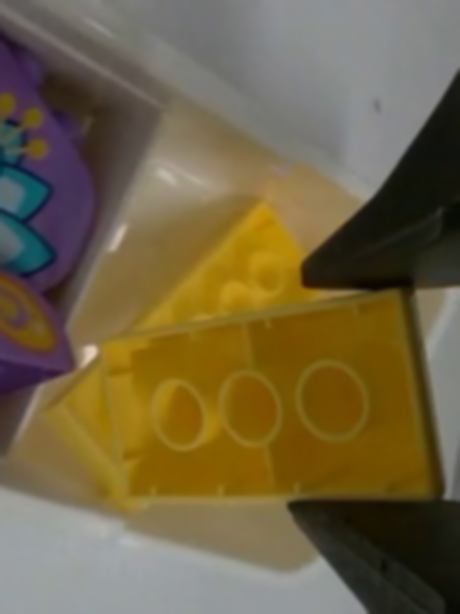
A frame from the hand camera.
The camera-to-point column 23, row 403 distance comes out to 19.3 cm.
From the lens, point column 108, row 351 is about 15.8 cm away.
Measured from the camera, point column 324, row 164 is 19.9 cm away.
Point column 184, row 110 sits 18.6 cm from the camera.
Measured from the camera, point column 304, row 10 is 25.8 cm away.
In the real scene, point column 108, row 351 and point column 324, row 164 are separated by 7.2 cm, point to point.
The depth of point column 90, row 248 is 19.8 cm.
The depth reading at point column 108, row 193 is 19.9 cm.
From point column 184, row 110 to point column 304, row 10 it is 8.9 cm.
